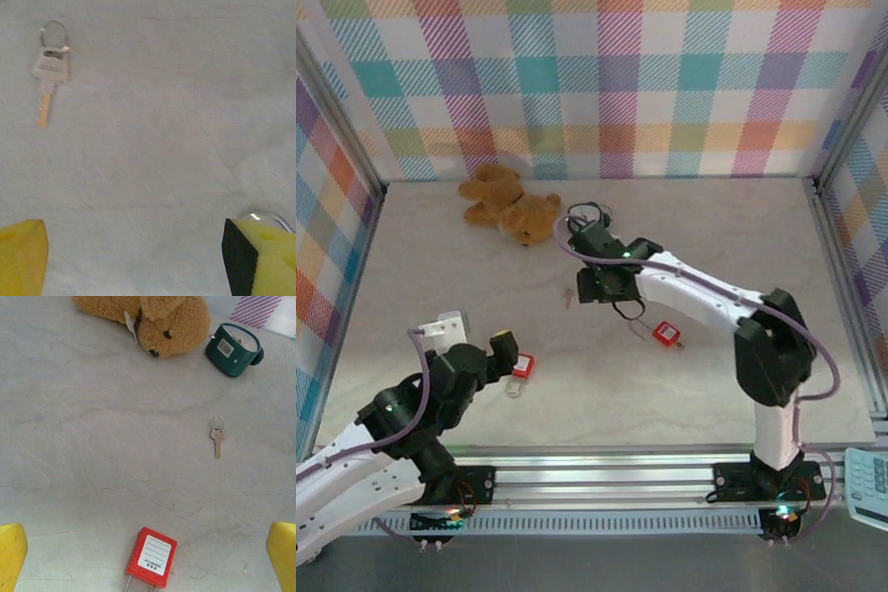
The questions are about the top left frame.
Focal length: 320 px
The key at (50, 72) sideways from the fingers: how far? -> Left: 5.5 centimeters.
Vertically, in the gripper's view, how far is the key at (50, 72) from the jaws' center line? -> Up: 0.6 centimeters.
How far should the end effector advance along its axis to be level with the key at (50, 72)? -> About 13.3 centimeters.
